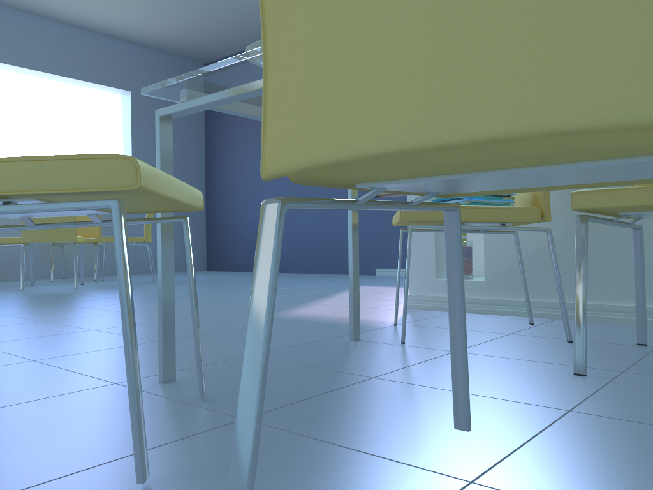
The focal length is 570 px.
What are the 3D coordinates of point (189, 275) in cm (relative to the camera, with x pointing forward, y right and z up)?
(100, -24, -5)

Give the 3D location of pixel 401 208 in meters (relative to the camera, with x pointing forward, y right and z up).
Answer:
(0.65, 0.09, 0.04)

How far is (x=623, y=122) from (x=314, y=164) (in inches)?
8.5

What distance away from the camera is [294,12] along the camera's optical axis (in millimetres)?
454

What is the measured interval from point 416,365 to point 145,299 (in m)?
2.14

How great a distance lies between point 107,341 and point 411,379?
38.9 inches

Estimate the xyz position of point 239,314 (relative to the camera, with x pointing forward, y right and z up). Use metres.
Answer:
(2.30, -0.35, -0.28)

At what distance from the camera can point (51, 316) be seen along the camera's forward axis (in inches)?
92.5

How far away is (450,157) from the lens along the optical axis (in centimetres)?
40

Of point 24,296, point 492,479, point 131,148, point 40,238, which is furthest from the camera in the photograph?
point 131,148

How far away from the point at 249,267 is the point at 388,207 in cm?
580

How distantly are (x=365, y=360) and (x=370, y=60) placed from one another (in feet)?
3.38

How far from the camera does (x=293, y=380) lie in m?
1.15

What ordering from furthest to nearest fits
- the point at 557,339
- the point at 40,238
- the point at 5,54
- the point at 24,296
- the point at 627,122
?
the point at 5,54 > the point at 40,238 > the point at 24,296 > the point at 557,339 > the point at 627,122

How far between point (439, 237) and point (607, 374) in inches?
49.2

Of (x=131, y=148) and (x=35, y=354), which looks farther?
(x=131, y=148)

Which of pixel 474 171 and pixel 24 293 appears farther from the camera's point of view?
pixel 24 293

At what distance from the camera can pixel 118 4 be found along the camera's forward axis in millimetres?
5130

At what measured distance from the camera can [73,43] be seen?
563 centimetres

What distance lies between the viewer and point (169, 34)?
232 inches

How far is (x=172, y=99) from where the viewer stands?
1165mm

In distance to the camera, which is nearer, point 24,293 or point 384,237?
point 24,293

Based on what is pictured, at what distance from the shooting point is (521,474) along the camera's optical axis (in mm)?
665
